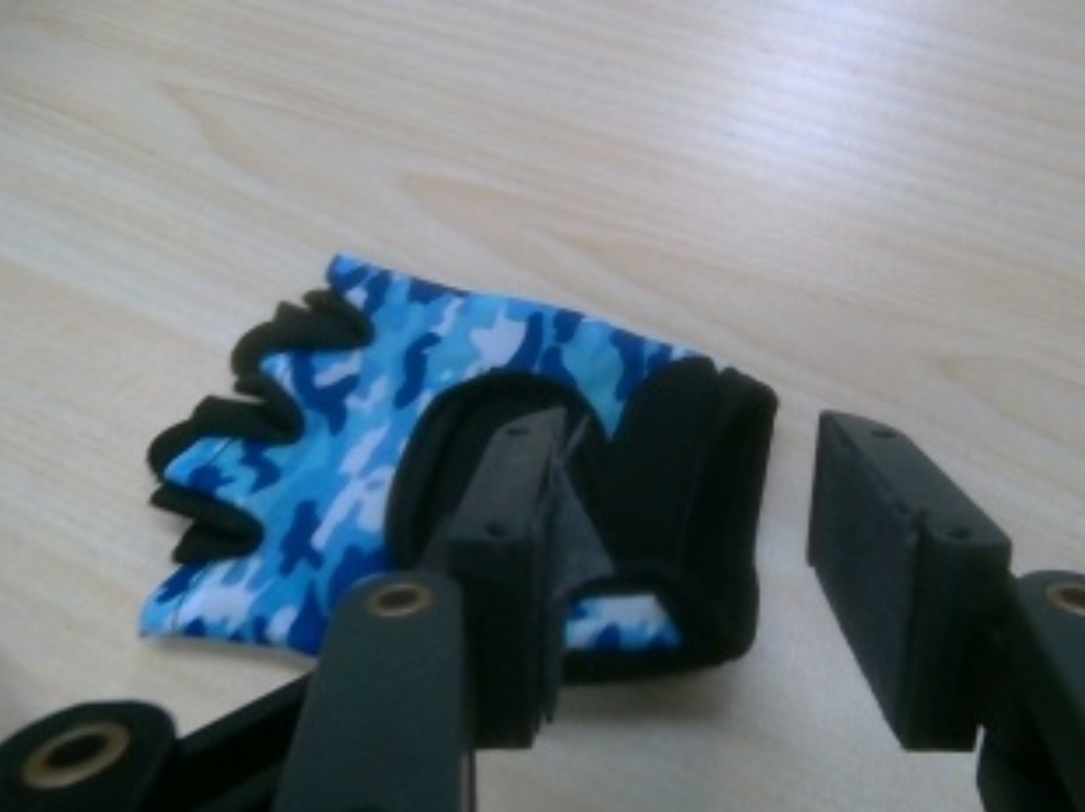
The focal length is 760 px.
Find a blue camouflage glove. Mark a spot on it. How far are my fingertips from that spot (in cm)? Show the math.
Where the fingertips would meet: at (681, 464), depth ≈ 11.2 cm
Blue camouflage glove: at (316, 470), depth ≈ 15.6 cm
Ahead = object depth − fingertip depth = 15.6 − 11.2 = 4.4 cm
Right of the fingertips ≈ -7.1 cm
Down from the fingertips ≈ 0.4 cm
Straight-line distance = √(ahead² + right² + down²) = √(4.4² + (-7.1)² + 0.4²) = 8.4 cm
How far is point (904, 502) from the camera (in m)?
0.077
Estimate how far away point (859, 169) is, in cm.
20.9
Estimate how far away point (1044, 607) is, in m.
0.067
